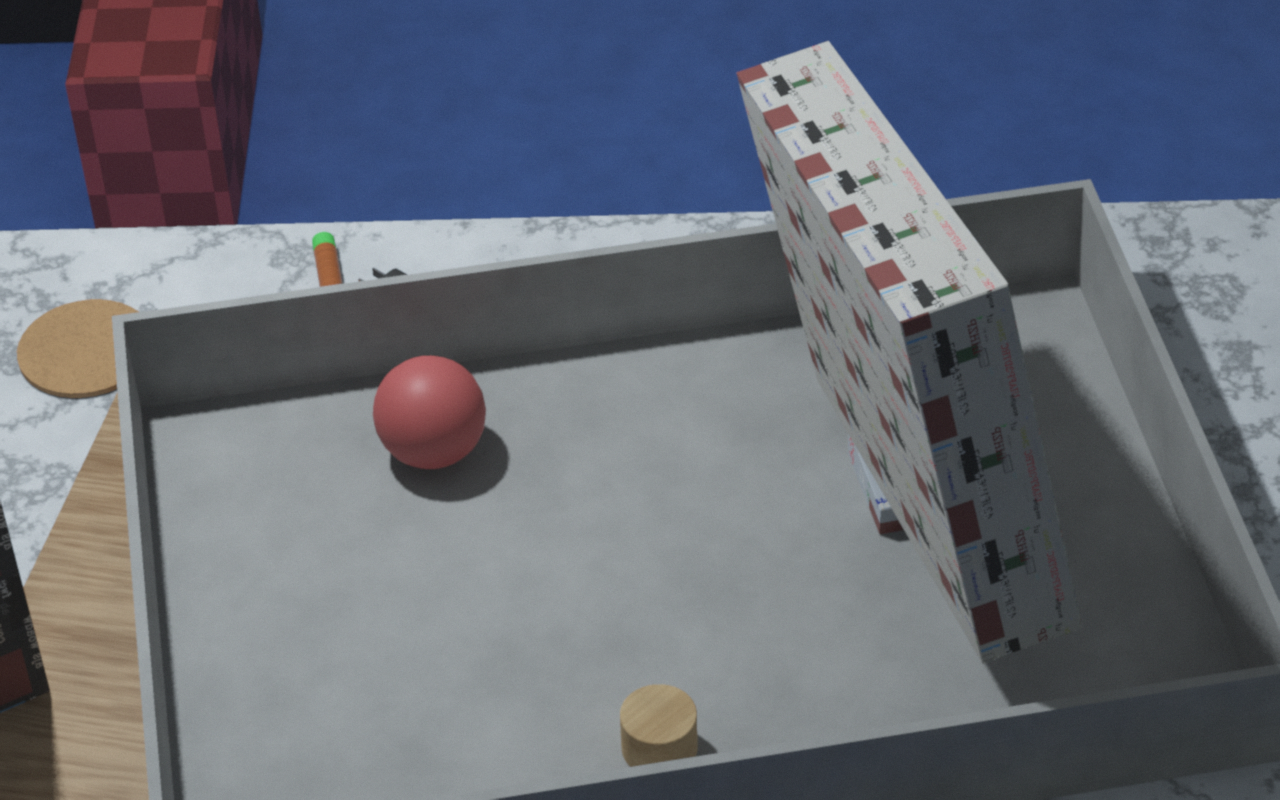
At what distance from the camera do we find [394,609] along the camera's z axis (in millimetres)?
1678

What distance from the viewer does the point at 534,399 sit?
1.796 m

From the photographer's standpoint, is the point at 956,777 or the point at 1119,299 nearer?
the point at 956,777

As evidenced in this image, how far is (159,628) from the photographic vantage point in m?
1.672

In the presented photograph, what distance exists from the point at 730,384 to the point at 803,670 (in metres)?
0.230

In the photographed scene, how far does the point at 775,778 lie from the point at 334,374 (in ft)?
1.444

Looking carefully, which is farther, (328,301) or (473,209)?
(473,209)

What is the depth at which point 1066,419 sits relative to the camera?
177.2 cm

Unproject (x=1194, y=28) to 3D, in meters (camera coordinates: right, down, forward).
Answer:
(0.627, -0.420, 3.345)

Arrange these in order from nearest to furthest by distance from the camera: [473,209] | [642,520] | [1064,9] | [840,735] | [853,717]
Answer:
1. [840,735]
2. [853,717]
3. [642,520]
4. [473,209]
5. [1064,9]

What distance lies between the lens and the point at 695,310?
1.826 metres

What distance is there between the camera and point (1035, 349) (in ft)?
5.957

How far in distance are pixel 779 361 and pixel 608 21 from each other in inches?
64.01

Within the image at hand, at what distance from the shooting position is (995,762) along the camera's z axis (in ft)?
5.066

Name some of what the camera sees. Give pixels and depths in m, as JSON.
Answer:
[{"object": "coaster", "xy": [72, 349], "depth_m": 1.837}, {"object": "cylinder", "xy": [658, 725], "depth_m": 1.576}]

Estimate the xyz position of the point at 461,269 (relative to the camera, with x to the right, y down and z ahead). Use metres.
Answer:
(-0.107, -0.078, 1.774)

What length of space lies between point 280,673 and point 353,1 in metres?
1.883

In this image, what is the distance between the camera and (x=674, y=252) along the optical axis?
1790mm
